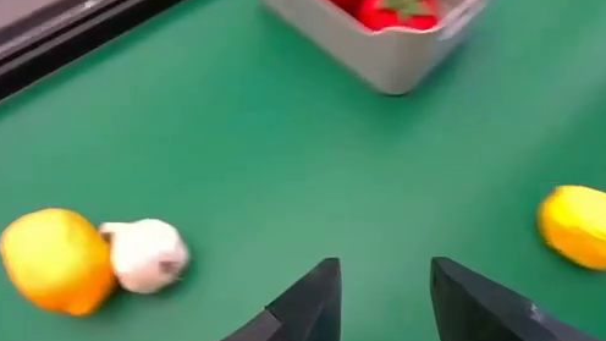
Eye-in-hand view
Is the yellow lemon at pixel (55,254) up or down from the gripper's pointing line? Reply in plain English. For pointing at the yellow lemon at pixel (55,254), the required vertical shift in the gripper's own frame is down.
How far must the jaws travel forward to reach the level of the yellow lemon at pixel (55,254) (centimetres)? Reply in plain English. The axial distance from the jaws to the yellow lemon at pixel (55,254) is 11.0 centimetres.
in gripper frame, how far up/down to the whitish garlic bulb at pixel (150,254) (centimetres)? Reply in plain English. The gripper's vertical error to the whitish garlic bulb at pixel (150,254), expressed in its own frame, is 5.3 centimetres down.
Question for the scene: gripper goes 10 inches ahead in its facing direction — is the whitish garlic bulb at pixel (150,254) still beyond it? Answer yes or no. no
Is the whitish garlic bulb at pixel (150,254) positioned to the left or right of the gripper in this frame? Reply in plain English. The whitish garlic bulb at pixel (150,254) is positioned to the gripper's left.
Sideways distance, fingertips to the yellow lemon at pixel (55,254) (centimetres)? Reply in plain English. Relative to the jaws, the side-to-side position of the yellow lemon at pixel (55,254) is 18.2 centimetres to the left.
